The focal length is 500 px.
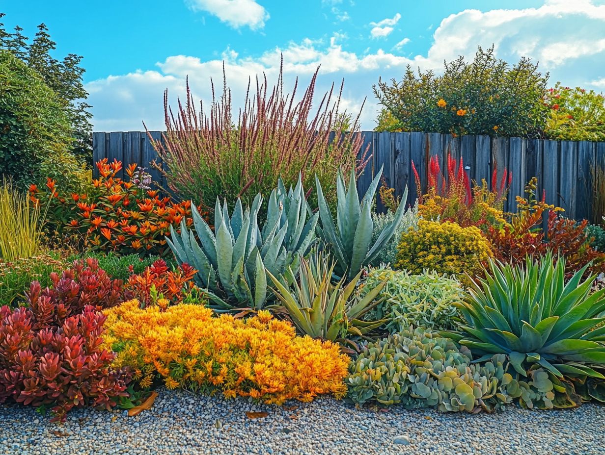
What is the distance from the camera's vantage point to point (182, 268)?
3830 millimetres

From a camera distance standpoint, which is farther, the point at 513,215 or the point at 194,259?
the point at 513,215

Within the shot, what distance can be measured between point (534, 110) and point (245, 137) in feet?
22.6

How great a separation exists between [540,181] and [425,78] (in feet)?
9.82

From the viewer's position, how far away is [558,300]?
328 centimetres

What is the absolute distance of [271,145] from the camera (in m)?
5.46

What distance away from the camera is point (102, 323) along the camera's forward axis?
2781 mm

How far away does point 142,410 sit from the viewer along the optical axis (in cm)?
255

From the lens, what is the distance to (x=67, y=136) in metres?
7.77

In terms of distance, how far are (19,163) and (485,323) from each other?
6369 millimetres

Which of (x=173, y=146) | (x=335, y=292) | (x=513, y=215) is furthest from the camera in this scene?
(x=513, y=215)

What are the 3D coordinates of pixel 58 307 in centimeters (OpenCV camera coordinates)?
(-152, 50, 314)

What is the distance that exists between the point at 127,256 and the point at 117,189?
1736mm

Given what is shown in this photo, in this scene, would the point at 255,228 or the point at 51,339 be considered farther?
the point at 255,228

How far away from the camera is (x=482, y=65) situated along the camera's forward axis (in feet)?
32.1

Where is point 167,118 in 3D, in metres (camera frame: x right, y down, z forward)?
(-1.69, -1.36, 6.29)

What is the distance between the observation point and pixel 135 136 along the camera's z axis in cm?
842

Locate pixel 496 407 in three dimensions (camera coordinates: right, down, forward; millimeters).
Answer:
(1081, 1001, 2801)

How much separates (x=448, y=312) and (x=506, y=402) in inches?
34.0

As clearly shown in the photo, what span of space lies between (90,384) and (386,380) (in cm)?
155

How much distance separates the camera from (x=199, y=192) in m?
5.83

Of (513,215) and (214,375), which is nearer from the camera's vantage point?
(214,375)

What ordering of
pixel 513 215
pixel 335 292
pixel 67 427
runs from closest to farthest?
pixel 67 427, pixel 335 292, pixel 513 215
